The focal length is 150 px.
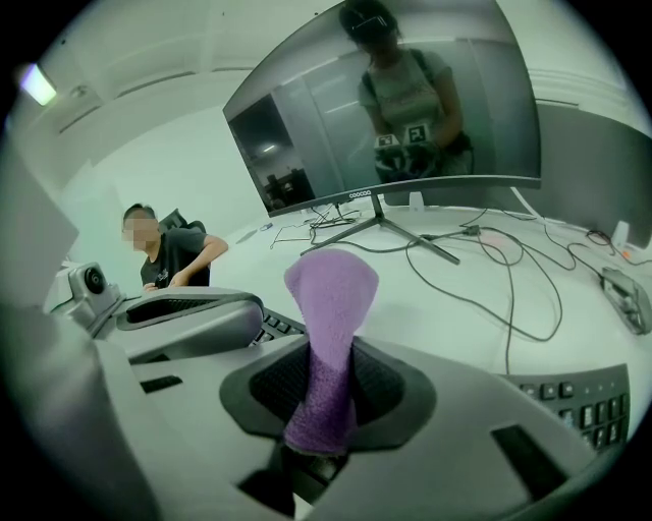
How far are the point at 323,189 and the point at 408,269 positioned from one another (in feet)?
0.748

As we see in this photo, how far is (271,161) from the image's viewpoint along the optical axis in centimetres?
32.0

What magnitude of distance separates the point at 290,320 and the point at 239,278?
31.7cm

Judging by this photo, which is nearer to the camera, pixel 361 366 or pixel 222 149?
pixel 361 366

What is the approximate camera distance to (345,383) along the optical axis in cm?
8.1

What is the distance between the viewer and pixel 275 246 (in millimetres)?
524

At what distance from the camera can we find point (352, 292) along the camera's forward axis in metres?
0.105

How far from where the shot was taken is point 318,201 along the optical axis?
0.333 metres

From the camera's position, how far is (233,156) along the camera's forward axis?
64.55 inches

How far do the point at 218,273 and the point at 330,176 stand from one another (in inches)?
20.48

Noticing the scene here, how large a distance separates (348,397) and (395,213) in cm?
45.3

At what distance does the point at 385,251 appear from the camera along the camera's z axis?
27.8 cm

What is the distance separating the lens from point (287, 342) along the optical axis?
8.9 cm

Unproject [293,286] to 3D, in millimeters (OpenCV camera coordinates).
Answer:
(-29, 21, 123)

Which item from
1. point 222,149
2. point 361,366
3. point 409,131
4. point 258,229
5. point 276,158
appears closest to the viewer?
point 361,366

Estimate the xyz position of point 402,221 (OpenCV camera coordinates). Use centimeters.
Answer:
(18.6, -10.2, 36.4)

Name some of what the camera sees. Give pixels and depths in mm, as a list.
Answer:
- small purple terry cloth [328, 327]: 94 mm

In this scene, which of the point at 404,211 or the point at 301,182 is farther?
the point at 404,211
